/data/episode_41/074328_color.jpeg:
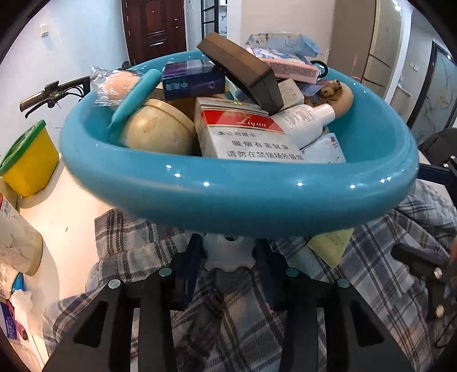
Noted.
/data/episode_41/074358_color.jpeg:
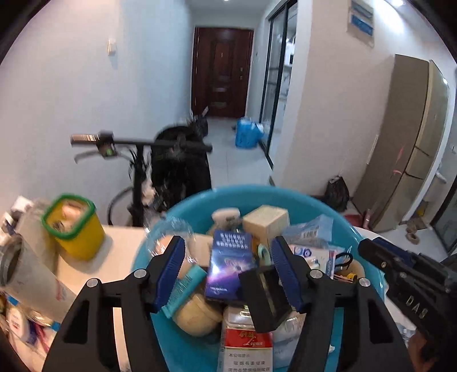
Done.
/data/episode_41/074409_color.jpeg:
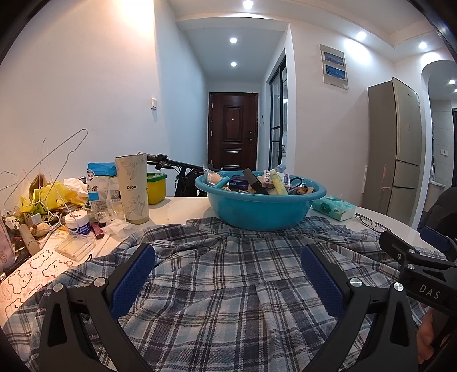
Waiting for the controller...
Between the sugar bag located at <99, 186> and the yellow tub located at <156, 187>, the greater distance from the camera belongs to the yellow tub.
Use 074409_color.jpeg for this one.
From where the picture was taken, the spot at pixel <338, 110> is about 137 cm away.
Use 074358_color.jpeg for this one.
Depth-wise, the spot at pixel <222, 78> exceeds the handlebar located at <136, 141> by 261 cm.
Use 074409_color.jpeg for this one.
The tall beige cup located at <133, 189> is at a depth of 36 cm.
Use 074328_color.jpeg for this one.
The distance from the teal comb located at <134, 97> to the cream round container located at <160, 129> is 4 cm.
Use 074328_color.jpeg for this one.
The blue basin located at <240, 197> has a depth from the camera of 4 cm.
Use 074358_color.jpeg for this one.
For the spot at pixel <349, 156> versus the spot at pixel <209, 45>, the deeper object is the spot at pixel <209, 45>.
